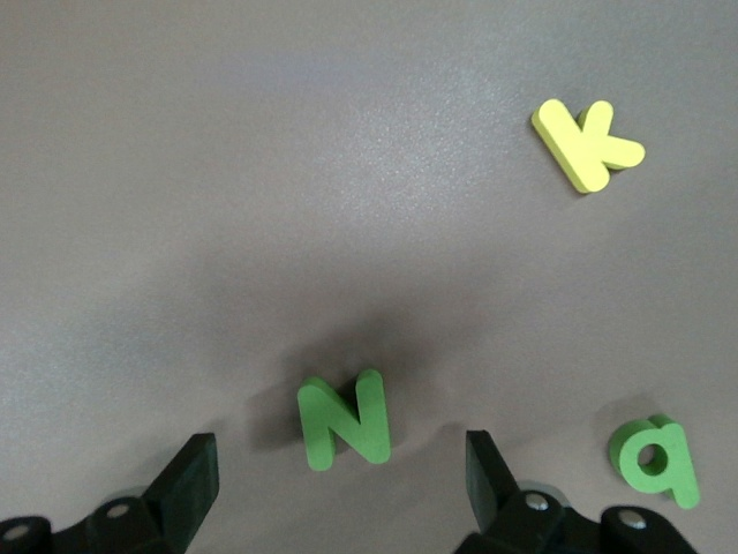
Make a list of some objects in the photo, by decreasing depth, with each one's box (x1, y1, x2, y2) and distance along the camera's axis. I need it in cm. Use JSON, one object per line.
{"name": "green letter N", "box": [298, 369, 391, 471], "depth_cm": 15.3}
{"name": "yellow letter K", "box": [532, 99, 645, 194], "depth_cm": 14.2}

